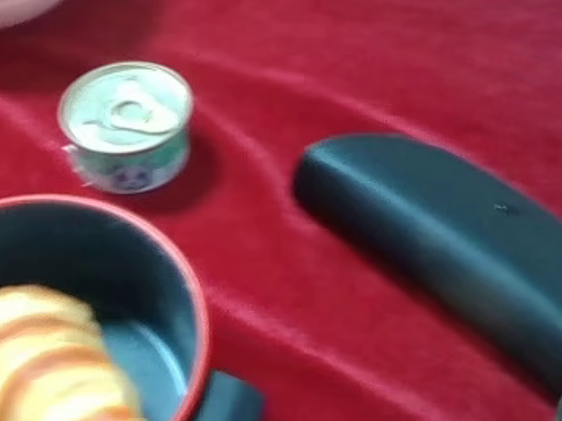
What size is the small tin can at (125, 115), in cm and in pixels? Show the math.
Physical size ≈ 7.3 cm
Edge pixels: (125, 62), (125, 193)
Size in pixels = 193 - 62 = 131 px
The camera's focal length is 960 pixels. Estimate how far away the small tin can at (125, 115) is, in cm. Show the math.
Depth = focal length × physical size / size in pixels = 960 × 7.3 / 131 = 53.5 cm
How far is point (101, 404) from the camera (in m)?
0.326
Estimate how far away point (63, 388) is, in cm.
33.2
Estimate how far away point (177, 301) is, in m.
0.405
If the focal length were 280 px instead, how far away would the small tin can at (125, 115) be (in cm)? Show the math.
Depth = focal length × physical size / size in pixels = 280 × 7.3 / 131 = 15.6 cm
